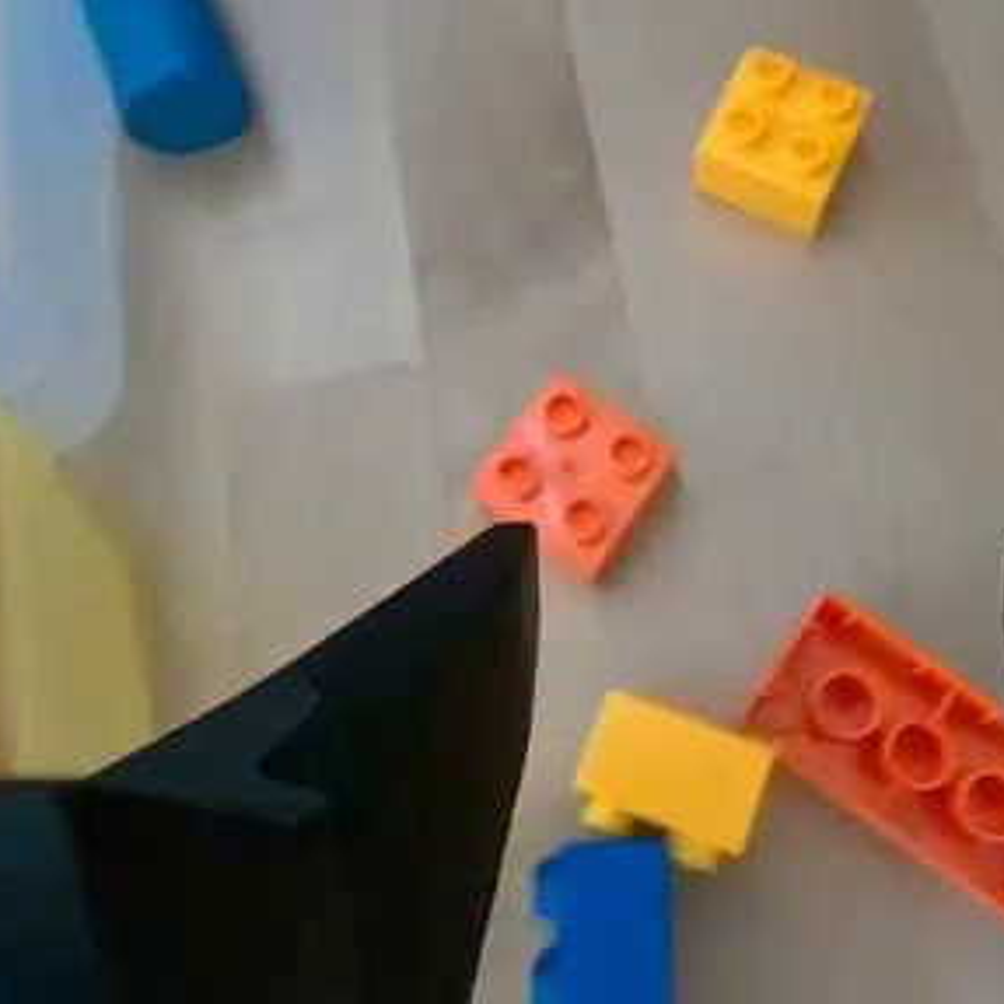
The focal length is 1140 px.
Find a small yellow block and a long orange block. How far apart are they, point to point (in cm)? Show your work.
Small yellow block: pixel (676, 771), depth ≈ 20.0 cm
Long orange block: pixel (914, 760), depth ≈ 21.3 cm
Offset across the image ≈ 4.5 cm
Depth offset = 21.3 - 20.0 = 1.3 cm
Straight-line distance = sqrt(offset across the image^2 + depth offset^2) = sqrt(4.5^2 + 1.3^2) = 4.7 cm
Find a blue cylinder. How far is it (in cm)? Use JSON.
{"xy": [152, 15], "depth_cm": 26.0}
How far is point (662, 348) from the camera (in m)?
0.262
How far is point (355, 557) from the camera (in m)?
0.244
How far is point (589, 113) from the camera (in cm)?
28.4
